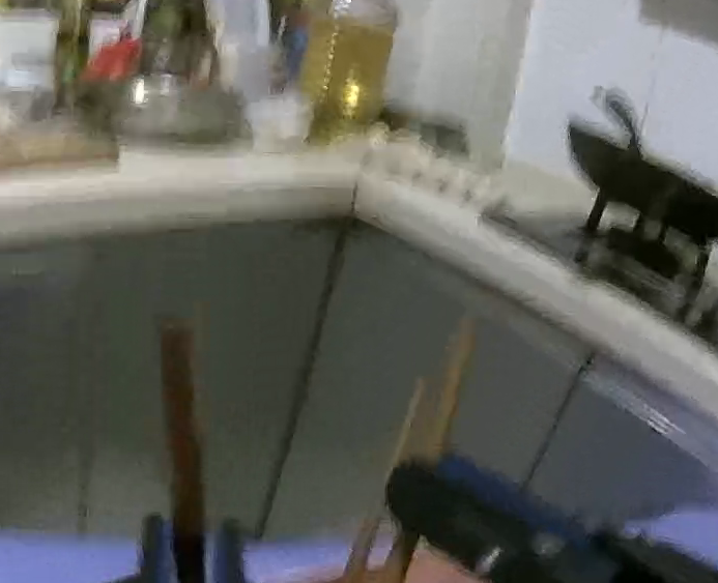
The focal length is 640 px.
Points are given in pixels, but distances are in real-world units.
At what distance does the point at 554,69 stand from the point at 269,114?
61.4 centimetres

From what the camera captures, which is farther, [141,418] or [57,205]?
[141,418]

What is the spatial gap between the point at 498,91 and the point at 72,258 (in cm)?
92.7

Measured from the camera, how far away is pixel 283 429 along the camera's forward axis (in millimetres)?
1013

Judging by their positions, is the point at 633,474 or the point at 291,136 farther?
the point at 291,136

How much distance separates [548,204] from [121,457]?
0.780 meters

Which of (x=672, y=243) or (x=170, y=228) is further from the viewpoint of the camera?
(x=672, y=243)

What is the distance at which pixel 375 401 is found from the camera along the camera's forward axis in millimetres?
903

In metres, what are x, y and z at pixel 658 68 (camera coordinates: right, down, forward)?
(0.584, -0.427, 1.065)

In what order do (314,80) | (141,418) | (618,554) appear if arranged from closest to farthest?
(618,554) → (141,418) → (314,80)

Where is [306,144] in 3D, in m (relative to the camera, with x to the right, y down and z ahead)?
(-0.075, -0.233, 0.997)

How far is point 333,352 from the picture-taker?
37.26 inches

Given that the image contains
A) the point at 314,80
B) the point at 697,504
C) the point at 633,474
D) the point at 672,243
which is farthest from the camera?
the point at 314,80

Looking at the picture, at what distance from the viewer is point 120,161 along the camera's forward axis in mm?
688

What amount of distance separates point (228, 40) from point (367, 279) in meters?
0.460

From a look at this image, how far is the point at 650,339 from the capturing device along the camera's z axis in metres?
0.638

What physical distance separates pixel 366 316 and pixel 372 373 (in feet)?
0.265

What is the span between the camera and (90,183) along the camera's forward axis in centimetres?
58.9

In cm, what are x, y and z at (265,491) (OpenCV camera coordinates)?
(-15.6, 34.5, 106.3)

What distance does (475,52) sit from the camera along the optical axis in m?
1.199

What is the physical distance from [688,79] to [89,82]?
3.320ft

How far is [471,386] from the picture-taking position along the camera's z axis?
79.8 centimetres

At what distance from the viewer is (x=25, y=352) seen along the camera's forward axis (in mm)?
575
